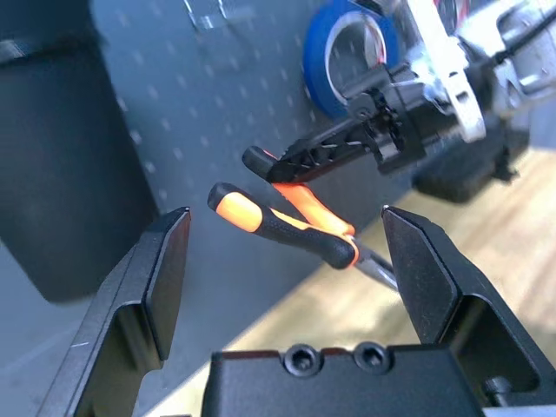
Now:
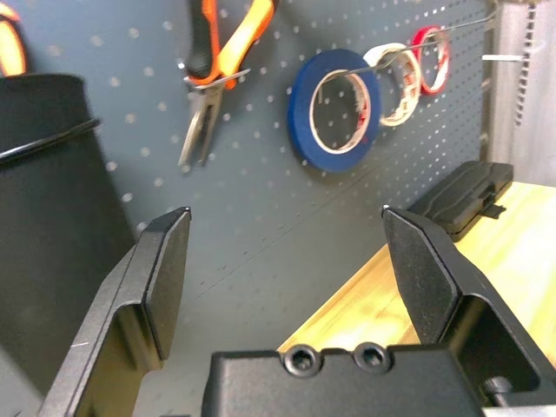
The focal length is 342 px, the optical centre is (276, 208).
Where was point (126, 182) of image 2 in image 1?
[136, 123]
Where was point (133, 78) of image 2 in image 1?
[141, 18]
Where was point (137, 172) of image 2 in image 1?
[147, 114]
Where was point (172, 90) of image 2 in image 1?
[181, 32]
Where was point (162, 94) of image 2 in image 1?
[170, 36]
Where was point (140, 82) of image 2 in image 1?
[148, 23]
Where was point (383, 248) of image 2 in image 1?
hidden
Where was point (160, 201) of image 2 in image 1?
[169, 145]
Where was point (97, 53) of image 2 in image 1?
out of view
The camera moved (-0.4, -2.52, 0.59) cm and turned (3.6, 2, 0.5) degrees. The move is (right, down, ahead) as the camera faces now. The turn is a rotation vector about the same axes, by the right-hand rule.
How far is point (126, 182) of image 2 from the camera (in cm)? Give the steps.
In image 1: (136, 123)
Lens distortion: small
With the camera's turn undone = (136, 123) rotated by (-3.6, -2, -0.5) degrees = (123, 146)
Shift in y = 146 - 182 = -36 px
Pixels from centre = 146 - 208 = -62 px
Depth = (focal length · move down - pixels from centre · move ahead) / shift = (342 · (-2.52) - (-62) · 0.59) / (-36) = (-861.84 - (-36.58)) / (-36) = -825.26 / (-36) = 22.9 cm
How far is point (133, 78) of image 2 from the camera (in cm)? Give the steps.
In image 1: (141, 18)
Lens distortion: small
With the camera's turn undone = (141, 18) rotated by (-3.6, -2, -0.5) degrees = (130, 44)
Shift in y = 44 - 78 = -34 px
Pixels from centre = 44 - 208 = -164 px
Depth = (focal length · move down - pixels from centre · move ahead) / shift = (342 · (-2.52) - (-164) · 0.59) / (-34) = (-861.84 - (-96.76)) / (-34) = -765.08 / (-34) = 22.5 cm
